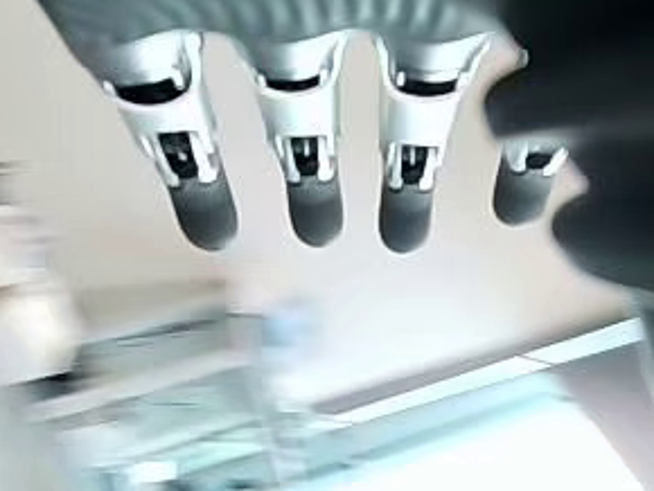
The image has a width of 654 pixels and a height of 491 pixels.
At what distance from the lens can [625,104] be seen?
0.195 ft

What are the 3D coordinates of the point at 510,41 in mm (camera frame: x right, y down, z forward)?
(19, -21, 73)

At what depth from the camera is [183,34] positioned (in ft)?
0.345

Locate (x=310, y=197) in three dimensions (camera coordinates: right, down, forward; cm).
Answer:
(-0.4, -1.2, 17.8)

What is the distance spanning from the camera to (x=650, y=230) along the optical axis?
0.064 m

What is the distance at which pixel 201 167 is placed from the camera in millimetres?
146

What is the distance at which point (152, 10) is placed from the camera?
0.292 ft

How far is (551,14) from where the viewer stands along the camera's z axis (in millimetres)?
64

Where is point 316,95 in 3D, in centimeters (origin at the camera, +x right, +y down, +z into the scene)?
(-0.2, -3.2, 15.0)

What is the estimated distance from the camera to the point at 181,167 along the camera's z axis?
0.477ft

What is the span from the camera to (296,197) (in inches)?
7.24

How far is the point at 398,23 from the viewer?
0.088 metres
